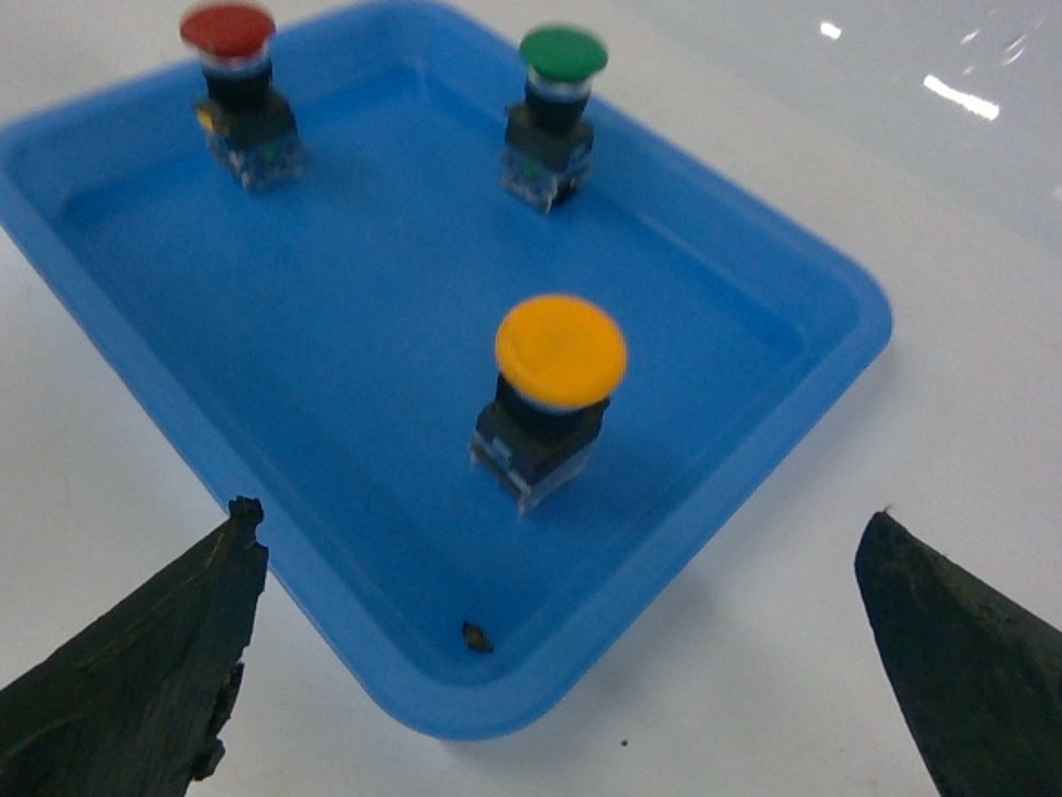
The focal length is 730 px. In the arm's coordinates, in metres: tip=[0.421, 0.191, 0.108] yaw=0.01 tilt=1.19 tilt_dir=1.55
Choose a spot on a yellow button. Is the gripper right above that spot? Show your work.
Yellow button: pixel (561, 351)
Spot straight below the gripper: (488, 718)
Offset right in the image ≈ 0.014 m
Offset up in the image ≈ 0.087 m
Image right, in the arm's axes = (cos(yaw), sin(yaw)) = (cos(0.01), sin(0.01)) = (1.000, 0.010)
Image up, in the arm's axes = (-sin(yaw), cos(yaw)) = (-0.010, 1.000)
Move = offset right × image right + offset up × image up = 0.014 × (1.000, 0.010) + 0.087 × (-0.010, 1.000) = (0.013, 0.087) m
New position = tip + move = (0.421, 0.191) + (0.013, 0.087) = (0.434, 0.278) m
Length of the move = √(0.013² + 0.087²) = 0.088 m
Lined up (within 0.02 m)? 0.088 ≥ 0.02, so no
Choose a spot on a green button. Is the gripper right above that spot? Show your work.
Green button: pixel (565, 53)
Spot straight below the gripper: (488, 718)
Offset right in the image ≈ 0.021 m
Offset up in the image ≈ 0.250 m
Image right, in the arm's axes = (cos(yaw), sin(yaw)) = (cos(0.01), sin(0.01)) = (1.000, 0.010)
Image up, in the arm's axes = (-sin(yaw), cos(yaw)) = (-0.010, 1.000)
Move = offset right × image right + offset up × image up = 0.021 × (1.000, 0.010) + 0.250 × (-0.010, 1.000) = (0.019, 0.250) m
New position = tip + move = (0.421, 0.191) + (0.019, 0.250) = (0.440, 0.441) m
Length of the move = √(0.019² + 0.250²) = 0.251 m
Lined up (within 0.02 m)? 0.251 ≥ 0.02, so no
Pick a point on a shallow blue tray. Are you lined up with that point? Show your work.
Shallow blue tray: pixel (298, 329)
Spot straight below the gripper: (488, 718)
Offset right in the image ≈ -0.080 m
Offset up in the image ≈ 0.150 m
Image right, in the arm's axes = (cos(yaw), sin(yaw)) = (cos(0.01), sin(0.01)) = (1.000, 0.010)
Image up, in the arm's axes = (-sin(yaw), cos(yaw)) = (-0.010, 1.000)
Move = offset right × image right + offset up × image up = -0.080 × (1.000, 0.010) + 0.150 × (-0.010, 1.000) = (-0.082, 0.149) m
New position = tip + move = (0.421, 0.191) + (-0.082, 0.149) = (0.339, 0.340) m
Length of the move = √((-0.082)² + 0.149²) = 0.170 m
Lined up (within 0.02 m)? 0.170 ≥ 0.02, so no
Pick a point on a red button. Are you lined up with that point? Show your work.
Red button: pixel (226, 29)
Spot straight below the gripper: (488, 718)
Offset right in the image ≈ -0.118 m
Offset up in the image ≈ 0.244 m
Image right, in the arm's axes = (cos(yaw), sin(yaw)) = (cos(0.01), sin(0.01)) = (1.000, 0.010)
Image up, in the arm's axes = (-sin(yaw), cos(yaw)) = (-0.010, 1.000)
Move = offset right × image right + offset up × image up = -0.118 × (1.000, 0.010) + 0.244 × (-0.010, 1.000) = (-0.120, 0.243) m
New position = tip + move = (0.421, 0.191) + (-0.120, 0.243) = (0.301, 0.434) m
Length of the move = √((-0.120)² + 0.243²) = 0.271 m
Lined up (within 0.02 m)? 0.271 ≥ 0.02, so no
